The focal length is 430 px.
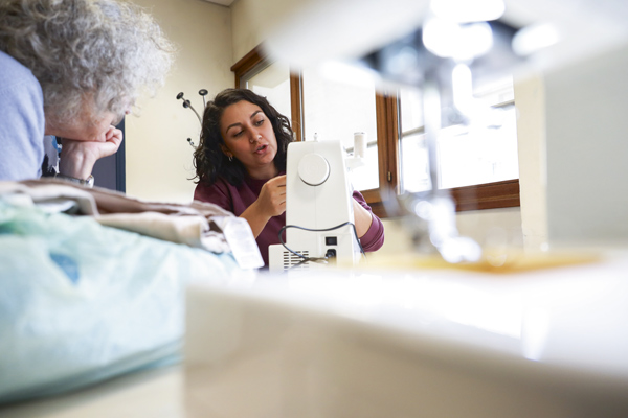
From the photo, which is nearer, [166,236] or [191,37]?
[166,236]

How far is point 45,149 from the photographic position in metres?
1.08

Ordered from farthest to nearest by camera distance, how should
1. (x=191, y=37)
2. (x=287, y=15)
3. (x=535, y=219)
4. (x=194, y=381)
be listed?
(x=191, y=37), (x=287, y=15), (x=535, y=219), (x=194, y=381)

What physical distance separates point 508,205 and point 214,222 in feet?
4.76

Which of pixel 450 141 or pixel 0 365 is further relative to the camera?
pixel 450 141

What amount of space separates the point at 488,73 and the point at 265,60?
264 centimetres

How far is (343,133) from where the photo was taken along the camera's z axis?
8.41 ft

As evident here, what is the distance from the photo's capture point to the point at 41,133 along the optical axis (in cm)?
66

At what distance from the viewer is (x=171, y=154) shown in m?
3.25

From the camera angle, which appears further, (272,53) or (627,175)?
(272,53)

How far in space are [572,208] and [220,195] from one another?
3.66 feet

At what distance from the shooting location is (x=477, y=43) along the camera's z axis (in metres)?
0.68

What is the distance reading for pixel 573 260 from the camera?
31cm

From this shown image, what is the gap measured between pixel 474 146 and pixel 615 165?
1.36m

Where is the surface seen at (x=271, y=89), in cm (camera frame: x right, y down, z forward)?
(-33, -93, 332)

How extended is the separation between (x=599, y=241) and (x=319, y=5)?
221cm

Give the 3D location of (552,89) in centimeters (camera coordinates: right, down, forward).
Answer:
(31, -16, 56)

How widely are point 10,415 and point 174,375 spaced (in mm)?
98

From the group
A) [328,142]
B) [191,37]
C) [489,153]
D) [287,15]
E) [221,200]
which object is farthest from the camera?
[191,37]

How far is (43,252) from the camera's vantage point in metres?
0.28

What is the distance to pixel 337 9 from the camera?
2.14m

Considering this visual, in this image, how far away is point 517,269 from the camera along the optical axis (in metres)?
0.26

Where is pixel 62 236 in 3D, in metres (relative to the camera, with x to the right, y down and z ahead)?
(-0.19, 0.02, 0.32)
